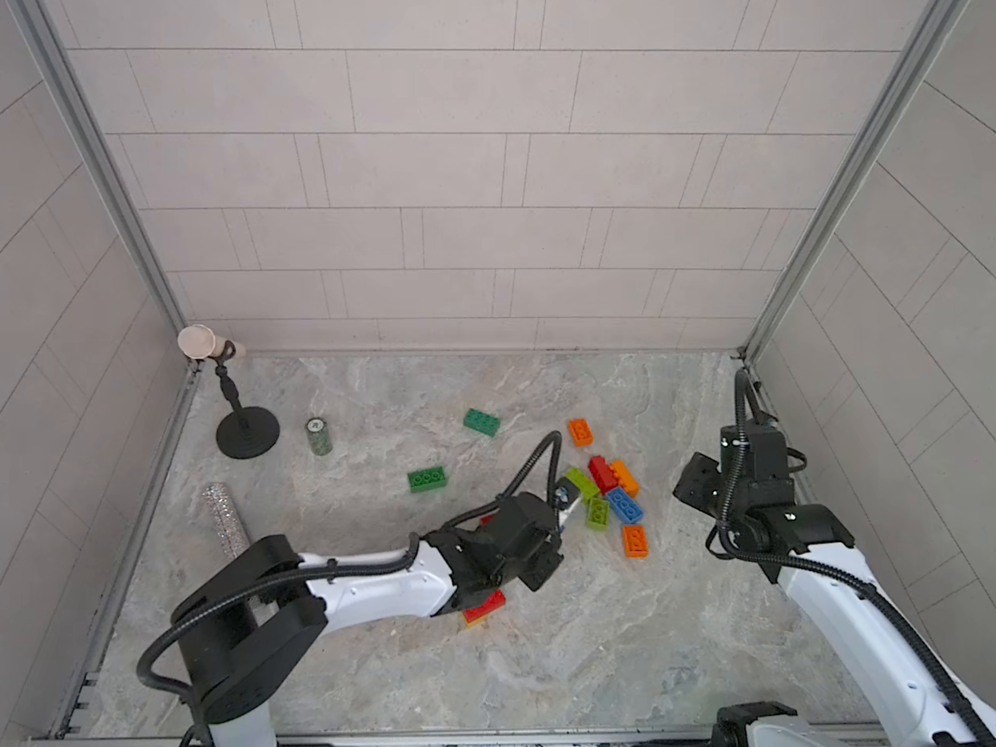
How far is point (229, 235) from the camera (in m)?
1.033
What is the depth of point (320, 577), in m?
0.492
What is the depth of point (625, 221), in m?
1.023
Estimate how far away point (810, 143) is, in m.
0.919
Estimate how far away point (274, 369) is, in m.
1.182
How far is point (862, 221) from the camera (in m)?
0.938
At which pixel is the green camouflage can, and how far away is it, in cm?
(317, 429), 100.8 cm
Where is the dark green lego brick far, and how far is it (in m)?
(474, 419), 1.087 m
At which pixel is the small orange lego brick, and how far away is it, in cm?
(581, 436), 106.3 cm
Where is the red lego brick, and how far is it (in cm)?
(607, 481), 98.8 cm
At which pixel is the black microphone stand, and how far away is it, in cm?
(249, 433), 106.6 cm
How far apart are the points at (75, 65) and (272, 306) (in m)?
0.468
